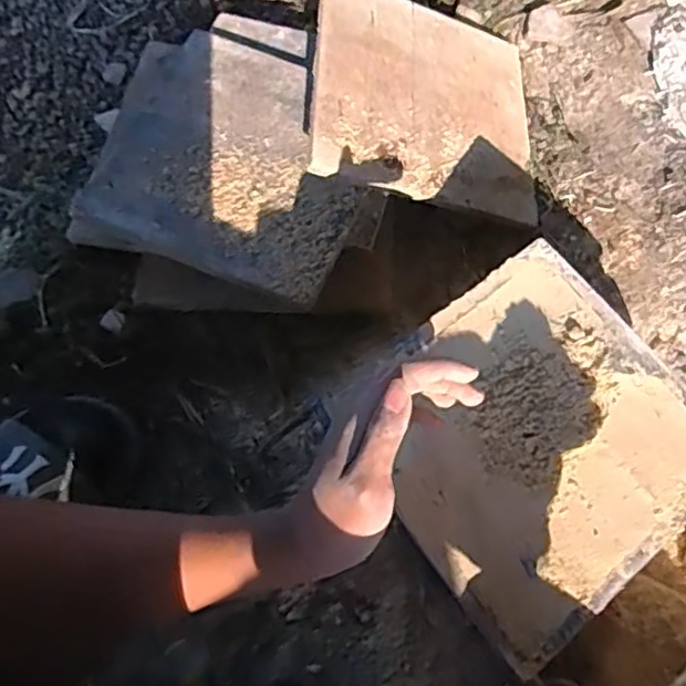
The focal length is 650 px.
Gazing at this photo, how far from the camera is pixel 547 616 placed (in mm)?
447

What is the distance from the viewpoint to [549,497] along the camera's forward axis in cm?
46.7

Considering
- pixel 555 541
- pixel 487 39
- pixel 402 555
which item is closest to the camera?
pixel 555 541

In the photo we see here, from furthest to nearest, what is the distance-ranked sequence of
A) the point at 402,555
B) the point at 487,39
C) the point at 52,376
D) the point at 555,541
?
the point at 487,39 > the point at 52,376 > the point at 402,555 > the point at 555,541

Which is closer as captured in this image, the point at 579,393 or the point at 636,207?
the point at 579,393

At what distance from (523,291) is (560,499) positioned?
15.8cm

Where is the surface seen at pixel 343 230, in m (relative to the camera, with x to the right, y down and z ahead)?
(0.002, -0.108, 0.615)

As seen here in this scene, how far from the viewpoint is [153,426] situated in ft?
2.133

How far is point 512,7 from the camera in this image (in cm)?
75.0

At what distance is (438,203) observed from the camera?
0.629 meters

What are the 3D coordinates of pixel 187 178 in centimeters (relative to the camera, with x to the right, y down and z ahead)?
(-14.8, -16.1, 63.4)

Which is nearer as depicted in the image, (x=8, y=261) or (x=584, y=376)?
(x=584, y=376)

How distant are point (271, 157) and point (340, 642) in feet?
1.441

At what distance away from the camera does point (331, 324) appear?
0.650 m

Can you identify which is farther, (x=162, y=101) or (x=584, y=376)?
(x=162, y=101)

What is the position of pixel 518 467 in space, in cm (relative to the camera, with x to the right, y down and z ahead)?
(12.7, 8.8, 47.2)

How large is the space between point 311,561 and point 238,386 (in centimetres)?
28.6

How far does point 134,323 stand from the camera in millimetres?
667

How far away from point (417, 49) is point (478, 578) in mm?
513

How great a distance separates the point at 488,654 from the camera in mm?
548

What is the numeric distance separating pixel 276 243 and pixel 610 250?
1.139ft

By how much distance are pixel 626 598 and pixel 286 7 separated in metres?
0.734

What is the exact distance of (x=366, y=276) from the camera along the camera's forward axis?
0.635 m
